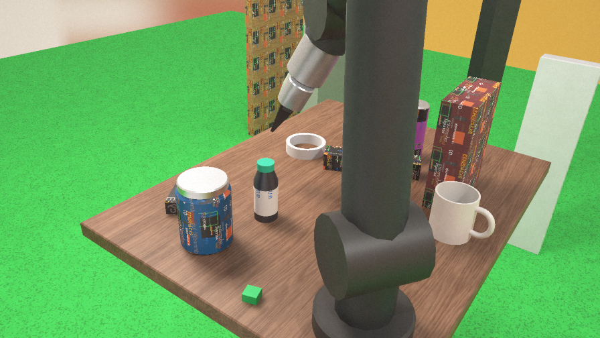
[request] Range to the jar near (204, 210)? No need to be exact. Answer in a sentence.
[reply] The depth of the jar near (204, 210) is 739 millimeters.
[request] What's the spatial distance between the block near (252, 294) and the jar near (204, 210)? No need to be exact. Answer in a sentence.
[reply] The distance from the block near (252, 294) to the jar near (204, 210) is 147 millimeters.
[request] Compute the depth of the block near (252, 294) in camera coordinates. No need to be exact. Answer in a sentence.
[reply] The camera sees the block near (252, 294) at a depth of 694 millimeters.
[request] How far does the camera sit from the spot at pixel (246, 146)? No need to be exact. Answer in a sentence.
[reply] The spot at pixel (246, 146) has a depth from the camera of 1135 millimeters.
